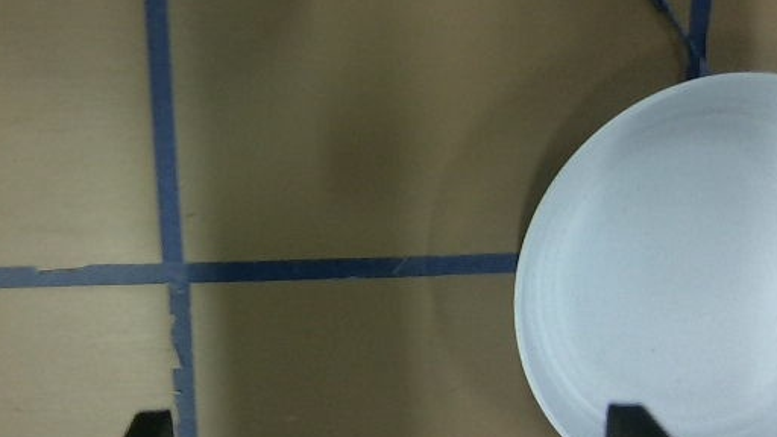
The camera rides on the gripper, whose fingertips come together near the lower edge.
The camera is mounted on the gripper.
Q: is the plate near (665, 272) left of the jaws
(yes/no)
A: No
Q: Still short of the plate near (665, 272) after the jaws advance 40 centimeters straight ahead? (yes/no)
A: No
